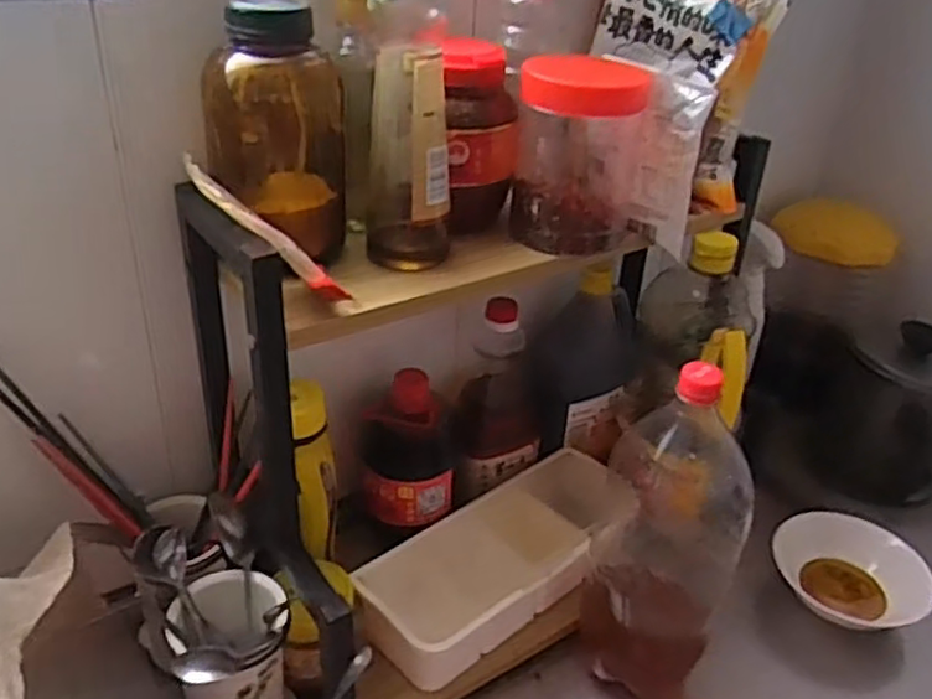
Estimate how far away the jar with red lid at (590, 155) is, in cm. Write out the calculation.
Edge pixels: (589, 55), (567, 256)
True size ≈ 15.9 cm
Size in pixels = √((589 − 567)² + (256 − 55)²) = 202 px
Focal length ≈ 820 px
Distance from the camera = focal length × true size / size in pixels = 820 × 15.9 / 202 = 64.5 cm
